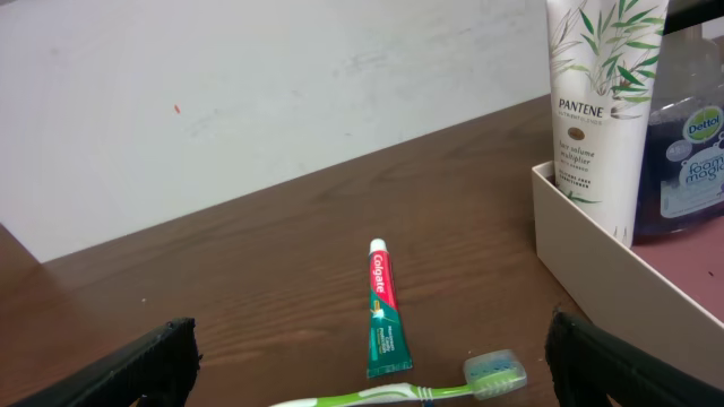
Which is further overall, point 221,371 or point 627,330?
point 221,371

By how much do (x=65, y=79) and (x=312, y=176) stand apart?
1.229 ft

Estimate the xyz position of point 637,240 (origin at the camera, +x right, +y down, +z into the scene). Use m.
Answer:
(0.230, 0.030, 0.307)

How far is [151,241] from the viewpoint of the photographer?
58.8cm

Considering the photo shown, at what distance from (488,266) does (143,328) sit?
0.37 m

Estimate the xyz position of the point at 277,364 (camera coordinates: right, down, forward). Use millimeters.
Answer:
(-74, 136, 310)

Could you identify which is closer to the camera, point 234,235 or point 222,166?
point 234,235

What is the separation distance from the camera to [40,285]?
0.57 metres

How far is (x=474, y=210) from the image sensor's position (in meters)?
0.41

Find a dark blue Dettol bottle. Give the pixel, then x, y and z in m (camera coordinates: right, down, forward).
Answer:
(684, 147), at (0.209, -0.037, 0.237)

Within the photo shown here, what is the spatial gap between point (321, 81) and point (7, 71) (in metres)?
0.43

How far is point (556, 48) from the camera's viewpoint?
0.757 ft

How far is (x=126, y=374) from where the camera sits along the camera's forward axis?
6.8cm

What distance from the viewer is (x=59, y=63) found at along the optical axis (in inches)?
19.81

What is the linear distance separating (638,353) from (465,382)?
0.20 m

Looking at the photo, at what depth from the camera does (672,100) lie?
0.774 ft

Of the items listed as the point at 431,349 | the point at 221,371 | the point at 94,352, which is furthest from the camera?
the point at 94,352

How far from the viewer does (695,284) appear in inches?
10.20
